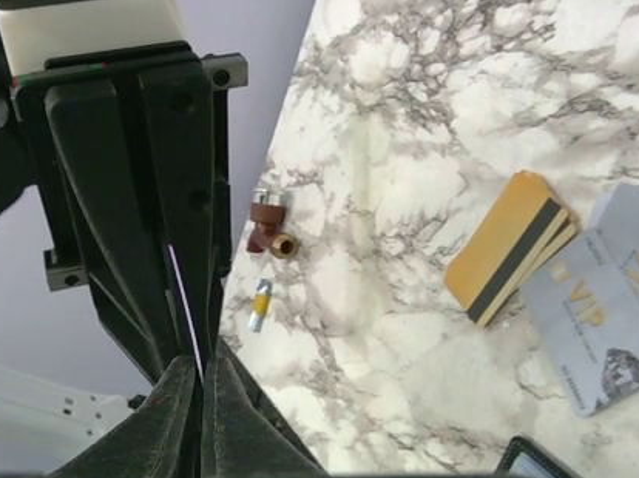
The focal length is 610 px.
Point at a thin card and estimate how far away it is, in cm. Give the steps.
Pixel: (604, 346)
Opposite edges: (546, 348), (635, 297)
Size in the image = √((635 − 546)² + (348 − 297)²) = 103 px
Physical size ≈ 5.1 cm
Depth = focal length × physical size / size in the image = 610 × 5.1 / 103 = 30.2 cm
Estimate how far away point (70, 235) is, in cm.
23.9
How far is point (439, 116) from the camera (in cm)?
46.7
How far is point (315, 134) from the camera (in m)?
0.670
